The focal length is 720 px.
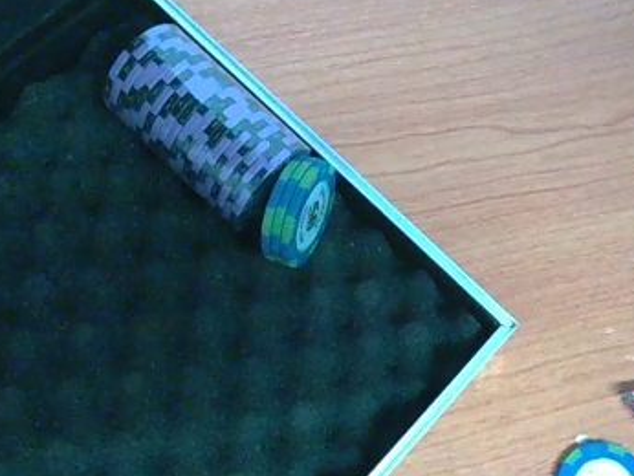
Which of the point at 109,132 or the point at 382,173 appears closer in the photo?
the point at 109,132

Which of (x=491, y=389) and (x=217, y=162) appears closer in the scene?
(x=217, y=162)

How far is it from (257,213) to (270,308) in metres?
0.04

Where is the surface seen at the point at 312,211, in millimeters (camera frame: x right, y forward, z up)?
(-2, 258, 9)

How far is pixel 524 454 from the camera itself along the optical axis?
27.3cm

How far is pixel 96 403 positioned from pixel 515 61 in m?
0.24

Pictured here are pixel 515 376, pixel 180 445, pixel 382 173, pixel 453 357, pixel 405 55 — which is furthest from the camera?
pixel 405 55

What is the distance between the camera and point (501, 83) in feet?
1.09

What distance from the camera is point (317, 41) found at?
0.33m

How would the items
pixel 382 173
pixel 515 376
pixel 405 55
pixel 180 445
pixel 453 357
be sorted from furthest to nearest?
pixel 405 55
pixel 382 173
pixel 515 376
pixel 453 357
pixel 180 445

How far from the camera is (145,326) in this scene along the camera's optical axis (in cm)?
25.4

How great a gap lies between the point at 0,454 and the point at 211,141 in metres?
0.13

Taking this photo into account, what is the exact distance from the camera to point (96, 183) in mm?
271

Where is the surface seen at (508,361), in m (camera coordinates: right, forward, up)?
(0.077, 0.286, -0.050)

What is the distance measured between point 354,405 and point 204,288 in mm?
69

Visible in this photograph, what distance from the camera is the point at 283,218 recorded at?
0.24 m

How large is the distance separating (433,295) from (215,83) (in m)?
0.11

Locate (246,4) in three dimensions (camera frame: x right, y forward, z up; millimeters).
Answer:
(-32, 330, 103)

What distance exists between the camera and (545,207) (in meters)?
0.31

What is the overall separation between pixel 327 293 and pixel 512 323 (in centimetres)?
6.8

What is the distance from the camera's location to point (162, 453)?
0.24 metres

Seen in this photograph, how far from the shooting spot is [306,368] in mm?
257

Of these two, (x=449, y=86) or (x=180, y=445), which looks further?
(x=449, y=86)
